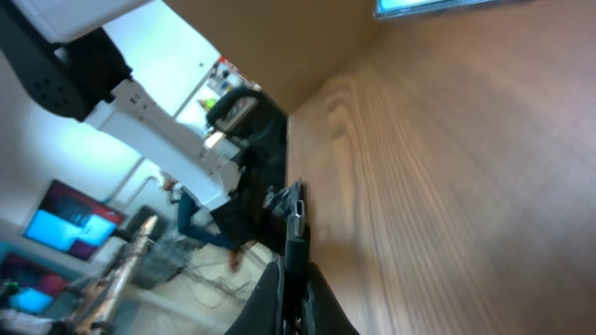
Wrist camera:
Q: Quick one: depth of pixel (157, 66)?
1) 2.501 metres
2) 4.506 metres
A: 1)
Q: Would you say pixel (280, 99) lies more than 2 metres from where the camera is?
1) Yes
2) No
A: 2)
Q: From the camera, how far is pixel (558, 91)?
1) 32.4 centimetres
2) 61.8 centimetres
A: 1)
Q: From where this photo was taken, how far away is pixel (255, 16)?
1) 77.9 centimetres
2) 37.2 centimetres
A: 1)
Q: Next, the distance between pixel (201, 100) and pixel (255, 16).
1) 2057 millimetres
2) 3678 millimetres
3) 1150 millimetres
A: 1)
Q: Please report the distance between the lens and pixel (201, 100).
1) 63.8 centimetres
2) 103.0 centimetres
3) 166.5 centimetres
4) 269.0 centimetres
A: 4)
